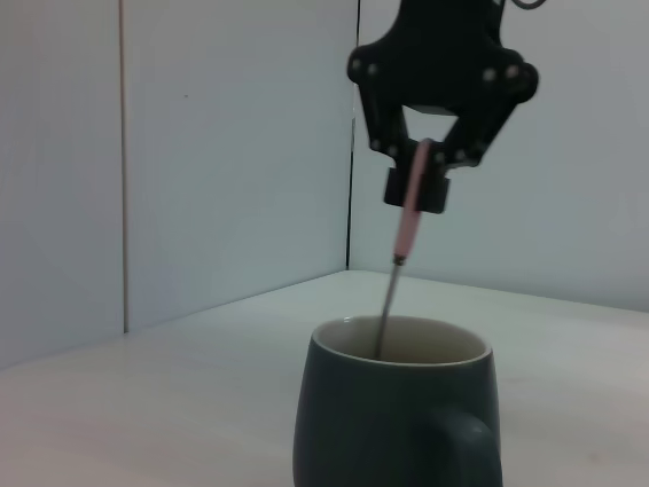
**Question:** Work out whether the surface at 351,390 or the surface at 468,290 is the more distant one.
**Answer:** the surface at 468,290

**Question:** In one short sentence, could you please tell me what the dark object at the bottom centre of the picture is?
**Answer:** It is a mug with a handle.

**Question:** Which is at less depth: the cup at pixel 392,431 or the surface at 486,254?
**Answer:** the cup at pixel 392,431

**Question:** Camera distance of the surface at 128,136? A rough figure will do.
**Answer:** about 59 cm

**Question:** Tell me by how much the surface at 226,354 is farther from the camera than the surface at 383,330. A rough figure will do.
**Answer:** about 23 cm

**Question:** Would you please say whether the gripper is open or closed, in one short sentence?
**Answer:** The gripper is closed around a thin tool with a pink handle.

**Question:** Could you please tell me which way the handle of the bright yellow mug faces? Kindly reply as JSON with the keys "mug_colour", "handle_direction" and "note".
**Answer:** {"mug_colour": "dark green-grey", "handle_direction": "towards the camera, slightly to the right", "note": "The mug in the photo is not bright yellow; it is dark on the outside."}

